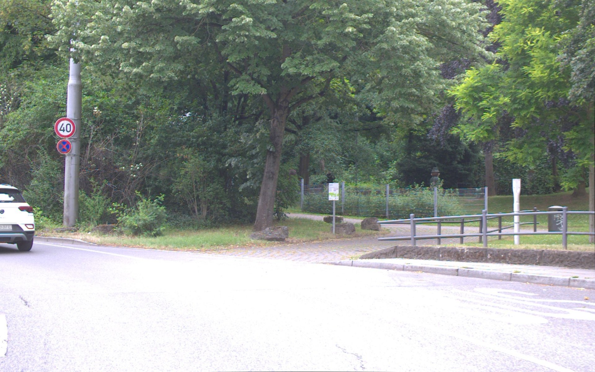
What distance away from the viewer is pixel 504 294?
579 inches

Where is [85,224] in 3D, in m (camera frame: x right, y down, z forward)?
(-6.02, 1.20, 30.39)

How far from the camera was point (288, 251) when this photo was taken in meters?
24.6

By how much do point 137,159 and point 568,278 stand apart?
764 inches

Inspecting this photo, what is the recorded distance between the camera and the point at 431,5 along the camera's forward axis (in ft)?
99.1

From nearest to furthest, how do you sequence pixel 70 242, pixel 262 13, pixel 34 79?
pixel 262 13 < pixel 70 242 < pixel 34 79

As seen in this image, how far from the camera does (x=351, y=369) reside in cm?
860

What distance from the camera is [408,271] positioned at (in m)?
18.7

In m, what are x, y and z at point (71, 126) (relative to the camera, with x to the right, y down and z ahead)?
(-6.39, -1.57, 30.34)

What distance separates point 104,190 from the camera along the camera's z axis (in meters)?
35.8

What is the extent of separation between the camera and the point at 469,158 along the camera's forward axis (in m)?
61.6

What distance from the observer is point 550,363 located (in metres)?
8.78

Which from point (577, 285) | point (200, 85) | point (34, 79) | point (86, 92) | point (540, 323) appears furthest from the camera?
point (34, 79)

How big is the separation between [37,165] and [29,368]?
983 inches

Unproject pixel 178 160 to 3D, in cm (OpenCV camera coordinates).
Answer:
(-372, -69, 3397)

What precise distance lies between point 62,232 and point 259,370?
70.7 ft

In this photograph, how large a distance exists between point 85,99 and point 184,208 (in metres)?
5.51

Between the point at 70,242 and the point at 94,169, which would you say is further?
the point at 94,169

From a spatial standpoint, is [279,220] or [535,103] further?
[279,220]

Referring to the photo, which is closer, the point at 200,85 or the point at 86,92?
the point at 86,92

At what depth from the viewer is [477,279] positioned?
17.2m

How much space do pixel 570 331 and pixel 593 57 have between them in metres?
7.54

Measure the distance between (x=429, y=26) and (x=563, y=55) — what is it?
8662 millimetres
